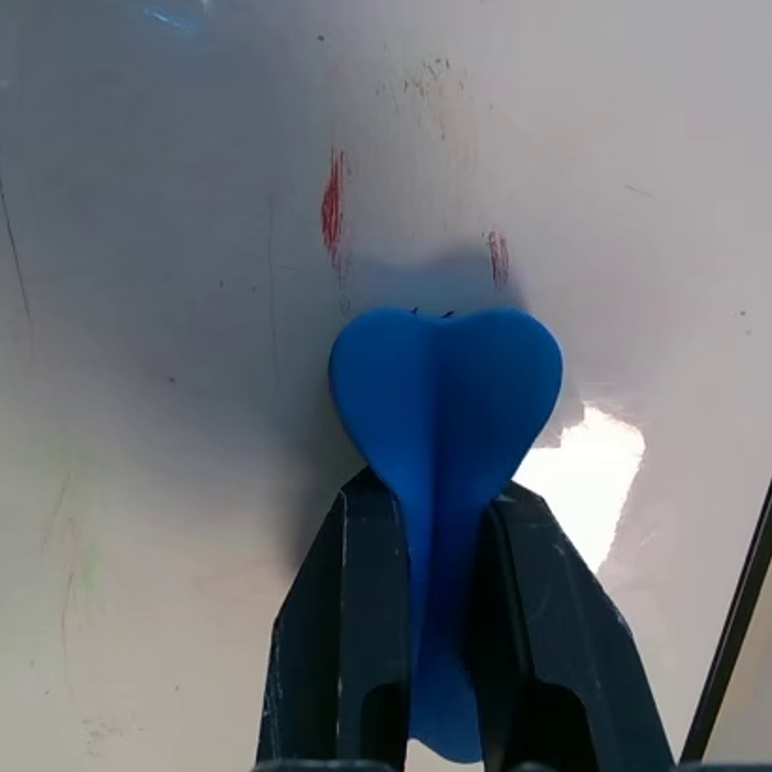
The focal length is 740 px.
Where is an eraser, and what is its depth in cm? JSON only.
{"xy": [445, 396], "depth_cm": 10.9}
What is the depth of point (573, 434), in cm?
14.8
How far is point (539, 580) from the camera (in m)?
0.091
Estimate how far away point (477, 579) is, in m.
0.107
